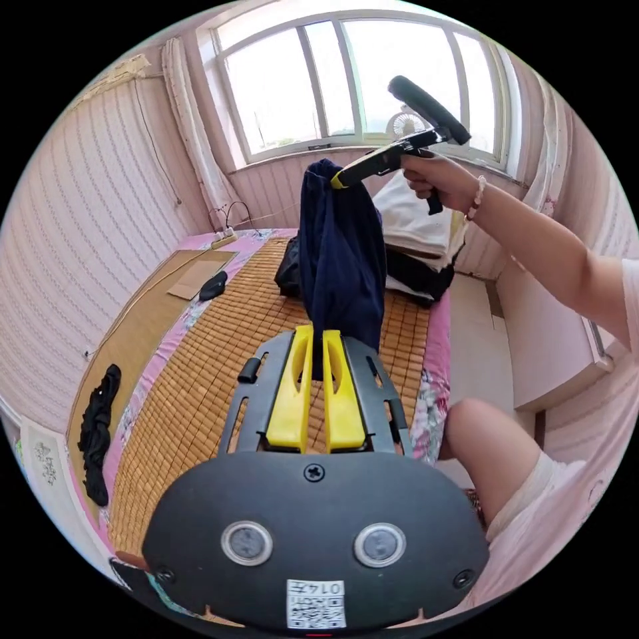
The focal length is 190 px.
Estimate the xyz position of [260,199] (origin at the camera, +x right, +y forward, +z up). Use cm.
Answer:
(-67.3, 173.4, 139.4)

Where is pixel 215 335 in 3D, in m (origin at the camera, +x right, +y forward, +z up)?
(-0.477, 0.763, -0.047)

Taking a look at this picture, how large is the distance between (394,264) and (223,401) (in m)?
0.797

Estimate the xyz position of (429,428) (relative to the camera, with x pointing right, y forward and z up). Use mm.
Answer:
(323, 453, -306)

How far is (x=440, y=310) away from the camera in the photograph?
661 mm

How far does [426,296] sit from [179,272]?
1664mm

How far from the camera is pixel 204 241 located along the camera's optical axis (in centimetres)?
142.1

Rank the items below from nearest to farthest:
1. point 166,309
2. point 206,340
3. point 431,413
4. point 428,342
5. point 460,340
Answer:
point 431,413 < point 428,342 < point 206,340 < point 166,309 < point 460,340

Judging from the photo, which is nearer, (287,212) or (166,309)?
(166,309)

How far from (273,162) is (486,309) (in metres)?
2.424

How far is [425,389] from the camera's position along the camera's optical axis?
0.515 meters

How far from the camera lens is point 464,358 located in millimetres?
1135

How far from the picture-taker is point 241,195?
68.50 inches

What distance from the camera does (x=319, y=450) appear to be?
0.434m

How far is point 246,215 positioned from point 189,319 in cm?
163.7

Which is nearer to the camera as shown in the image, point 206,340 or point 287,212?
point 206,340

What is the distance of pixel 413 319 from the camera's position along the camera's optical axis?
65.0 centimetres

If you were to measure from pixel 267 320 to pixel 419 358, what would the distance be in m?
0.595

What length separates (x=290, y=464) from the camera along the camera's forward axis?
1.87 inches

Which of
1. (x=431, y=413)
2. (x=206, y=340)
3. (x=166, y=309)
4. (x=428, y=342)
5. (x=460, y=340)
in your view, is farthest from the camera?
(x=460, y=340)

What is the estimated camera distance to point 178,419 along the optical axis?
1.811ft

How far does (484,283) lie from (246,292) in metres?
2.165

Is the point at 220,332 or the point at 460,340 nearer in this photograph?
the point at 220,332
